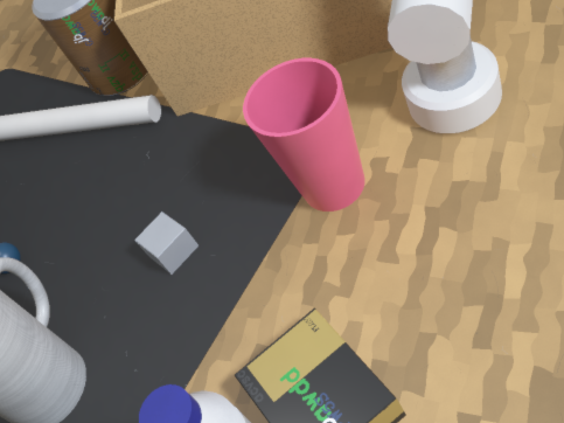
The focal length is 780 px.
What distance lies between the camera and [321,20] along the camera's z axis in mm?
644

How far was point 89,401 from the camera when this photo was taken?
1.874 ft

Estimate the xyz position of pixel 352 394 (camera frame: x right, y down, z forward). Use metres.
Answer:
(0.043, 0.111, 0.476)

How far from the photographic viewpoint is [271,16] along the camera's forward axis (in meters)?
0.637

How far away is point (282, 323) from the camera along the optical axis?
55.5cm

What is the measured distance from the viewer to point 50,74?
0.826 m

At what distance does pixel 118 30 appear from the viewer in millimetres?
718

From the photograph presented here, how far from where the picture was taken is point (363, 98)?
65.2 cm

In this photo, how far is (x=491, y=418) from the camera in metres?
0.469

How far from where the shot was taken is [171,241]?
23.50 inches
